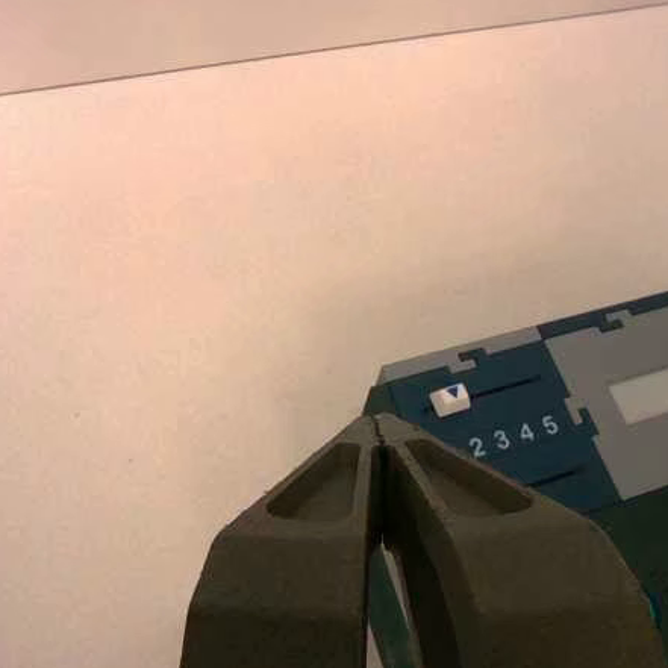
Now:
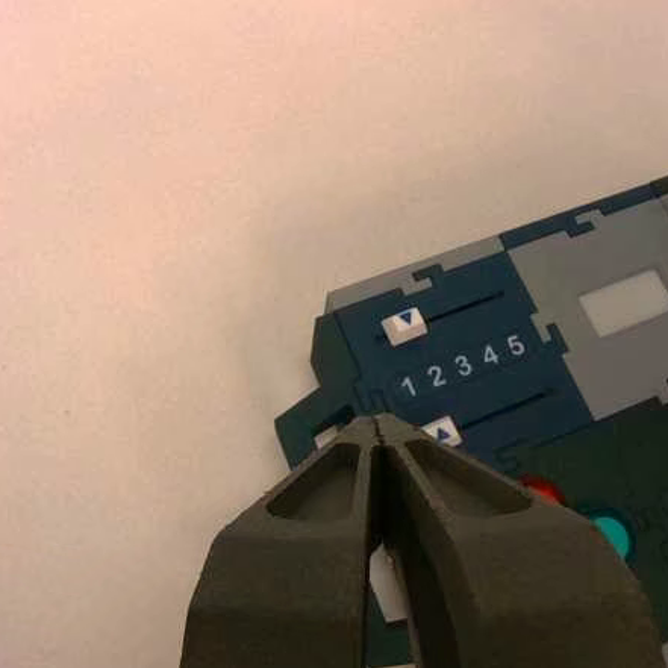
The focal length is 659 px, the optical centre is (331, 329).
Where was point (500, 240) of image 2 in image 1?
[538, 330]
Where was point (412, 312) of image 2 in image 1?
[458, 387]
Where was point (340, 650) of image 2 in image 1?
on the gripper
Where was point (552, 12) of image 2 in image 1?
[585, 137]
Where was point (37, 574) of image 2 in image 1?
[87, 611]
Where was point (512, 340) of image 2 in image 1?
[547, 420]
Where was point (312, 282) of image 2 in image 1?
[365, 359]
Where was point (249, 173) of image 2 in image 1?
[309, 258]
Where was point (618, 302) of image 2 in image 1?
[644, 393]
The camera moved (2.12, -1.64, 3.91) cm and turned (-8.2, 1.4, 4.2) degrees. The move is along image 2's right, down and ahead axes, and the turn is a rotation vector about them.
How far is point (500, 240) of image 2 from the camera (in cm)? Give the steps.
In image 1: (538, 330)
Lens distortion: small
Corrected for the turn = (538, 330) rotated by (8.2, -1.4, -4.2) degrees = (519, 221)
Parallax in x = 519 - 500 = 19 px
Pixels from centre = 519 - 331 = 188 px
Depth = (focal length × move right - pixels from centre × move ahead) / parallax = (659 × 2.12 - 188 × 3.91) / 19 = (1397.08 - 735.08) / 19 = 662 / 19 = 34.8 cm
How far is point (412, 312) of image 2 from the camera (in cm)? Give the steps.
In image 1: (458, 387)
Lens distortion: small
Corrected for the turn = (458, 387) rotated by (8.2, -1.4, -4.2) degrees = (442, 284)
Parallax in x = 442 - 412 = 30 px
Pixels from centre = 442 - 331 = 111 px
Depth = (focal length × move right - pixels from centre × move ahead) / parallax = (659 × 2.12 - 111 × 3.91) / 30 = (1397.08 - 434.01) / 30 = 963.07 / 30 = 32.1 cm
